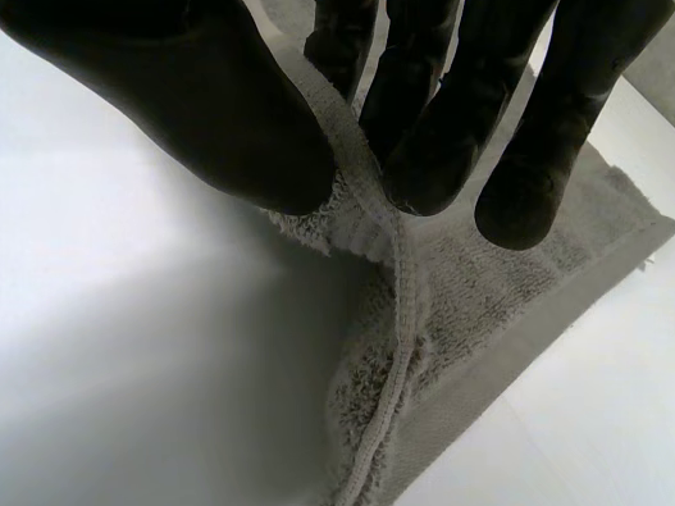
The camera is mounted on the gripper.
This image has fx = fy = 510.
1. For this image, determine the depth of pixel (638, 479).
~21.6 cm
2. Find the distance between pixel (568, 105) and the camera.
~11.8 cm
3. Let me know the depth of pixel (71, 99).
~19.6 cm
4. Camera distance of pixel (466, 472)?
~18.1 cm
